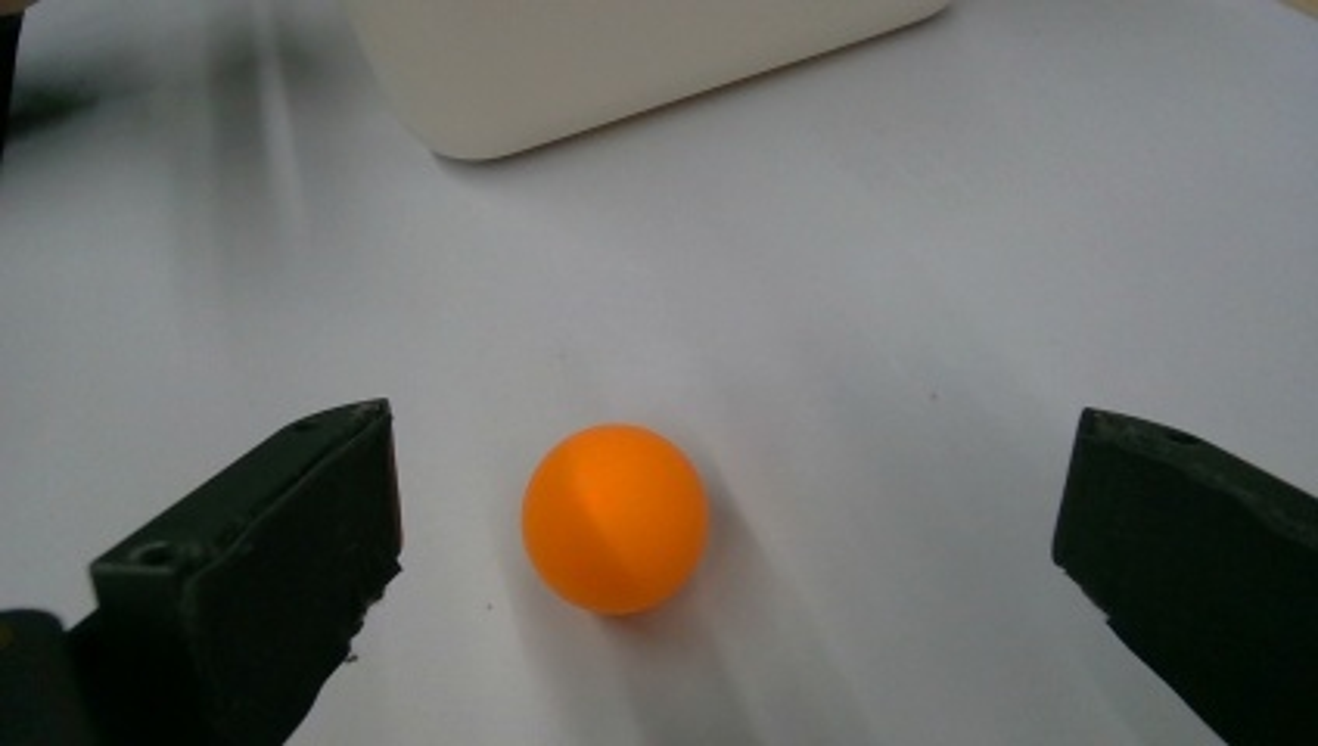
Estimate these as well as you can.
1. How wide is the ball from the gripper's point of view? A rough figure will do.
Roughly 38 mm.
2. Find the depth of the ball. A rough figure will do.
Roughly 133 mm.
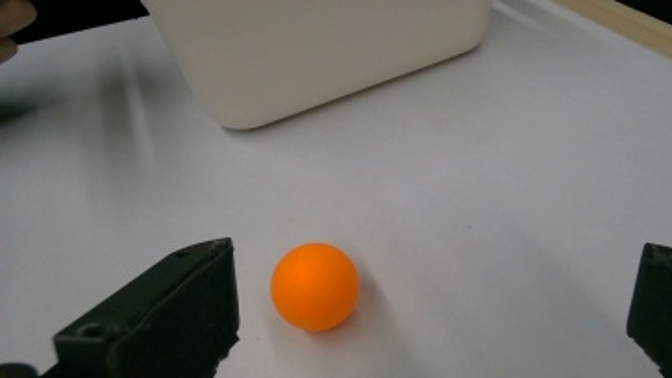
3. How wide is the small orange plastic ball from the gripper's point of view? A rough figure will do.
Roughly 39 mm.
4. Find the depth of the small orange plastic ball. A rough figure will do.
Roughly 172 mm.
